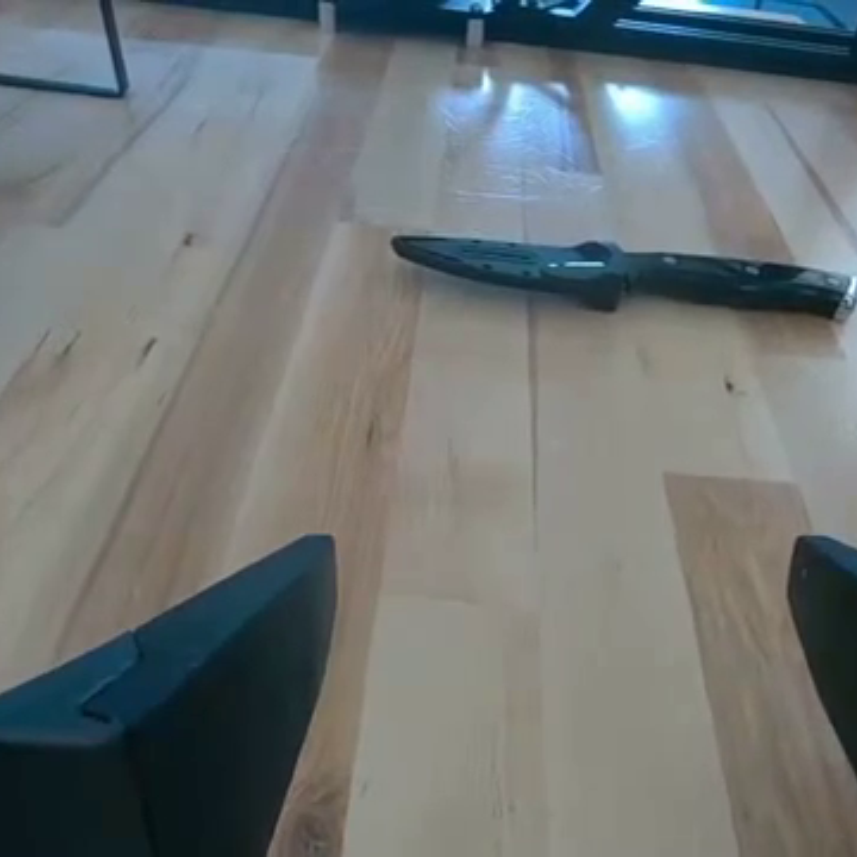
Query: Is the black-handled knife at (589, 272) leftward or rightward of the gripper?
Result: Right
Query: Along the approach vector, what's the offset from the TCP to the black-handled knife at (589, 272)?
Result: 0.224 metres
